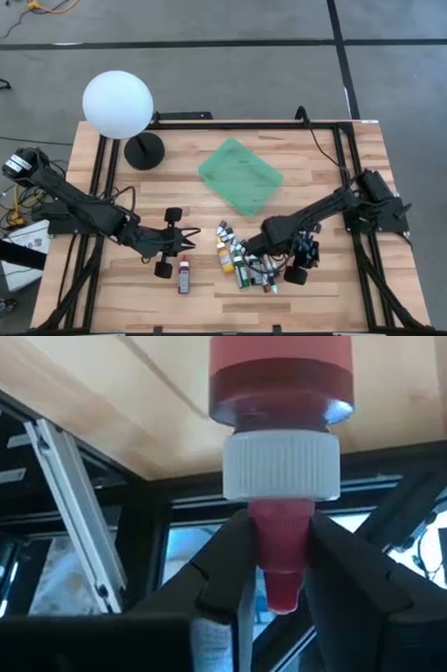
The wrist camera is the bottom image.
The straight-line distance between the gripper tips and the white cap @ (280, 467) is 0.025 metres.
